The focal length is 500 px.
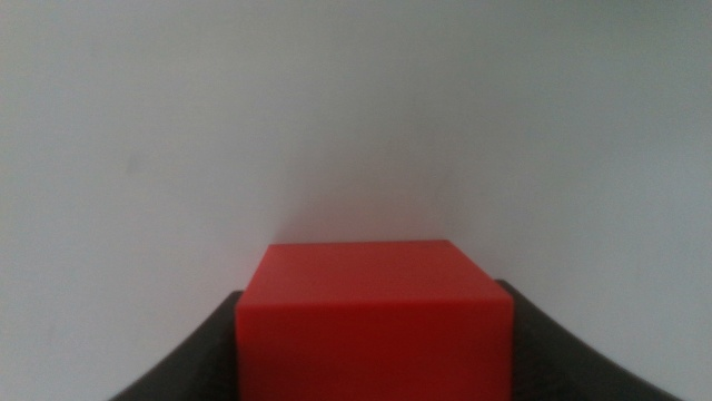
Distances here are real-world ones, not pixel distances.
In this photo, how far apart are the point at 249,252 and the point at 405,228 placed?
4.4cm

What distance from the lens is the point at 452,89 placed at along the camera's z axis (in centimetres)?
13.8

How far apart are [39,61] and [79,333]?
74mm

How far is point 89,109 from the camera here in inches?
5.25

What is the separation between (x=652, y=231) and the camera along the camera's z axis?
14.6cm

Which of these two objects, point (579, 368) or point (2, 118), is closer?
point (579, 368)

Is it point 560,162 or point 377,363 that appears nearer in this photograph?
point 377,363

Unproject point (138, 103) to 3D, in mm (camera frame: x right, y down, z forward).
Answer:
(-59, -26, 134)

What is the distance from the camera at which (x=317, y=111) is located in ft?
0.448

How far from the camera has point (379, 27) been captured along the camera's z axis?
0.135 meters

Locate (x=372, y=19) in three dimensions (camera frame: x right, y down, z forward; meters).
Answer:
(0.003, -0.049, 0.134)

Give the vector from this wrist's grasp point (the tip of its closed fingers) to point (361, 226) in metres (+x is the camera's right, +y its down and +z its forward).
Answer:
(-0.004, -0.022, 0.023)

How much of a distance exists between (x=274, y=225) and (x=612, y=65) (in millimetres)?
103

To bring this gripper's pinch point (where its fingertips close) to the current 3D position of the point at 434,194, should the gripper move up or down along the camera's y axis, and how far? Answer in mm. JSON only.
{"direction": "up", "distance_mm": 31}

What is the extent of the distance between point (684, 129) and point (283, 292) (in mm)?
121

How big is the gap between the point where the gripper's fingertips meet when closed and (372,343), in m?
0.024

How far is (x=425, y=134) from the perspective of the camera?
0.139 meters

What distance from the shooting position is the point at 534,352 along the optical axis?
0.089 m

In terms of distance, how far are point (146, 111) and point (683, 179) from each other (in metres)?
0.150

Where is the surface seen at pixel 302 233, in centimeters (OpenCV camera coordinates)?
(-1.7, 0.8, 14.1)

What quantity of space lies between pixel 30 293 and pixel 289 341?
9.0 cm

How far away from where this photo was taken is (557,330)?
9.3 centimetres

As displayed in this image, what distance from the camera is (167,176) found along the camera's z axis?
0.137 m

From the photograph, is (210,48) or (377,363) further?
(210,48)

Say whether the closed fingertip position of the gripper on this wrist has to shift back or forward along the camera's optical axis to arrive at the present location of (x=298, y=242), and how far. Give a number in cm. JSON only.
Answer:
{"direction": "forward", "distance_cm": 2.2}
